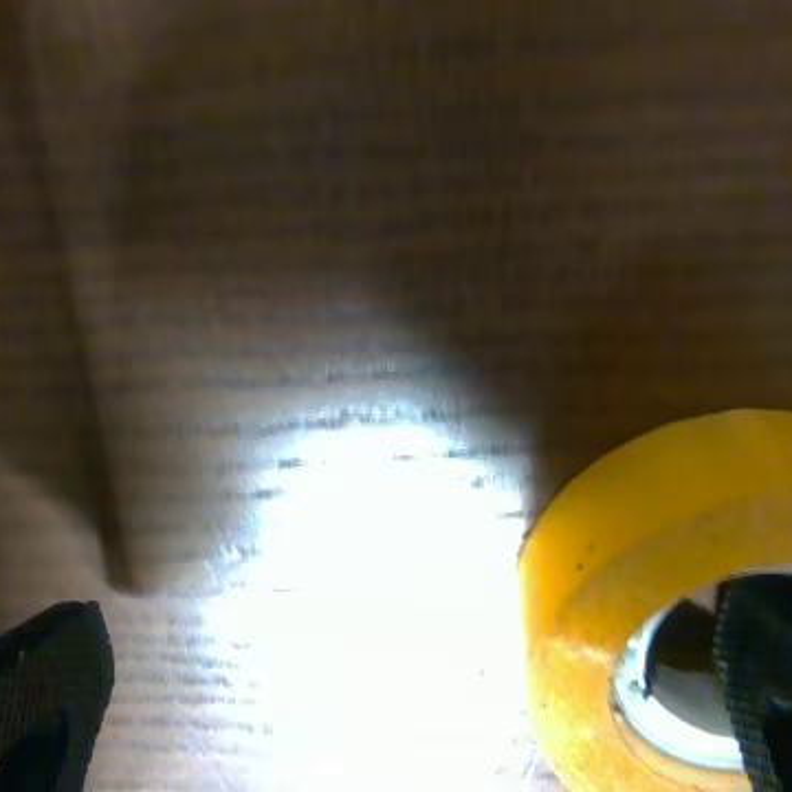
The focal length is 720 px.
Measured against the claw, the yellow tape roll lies right.
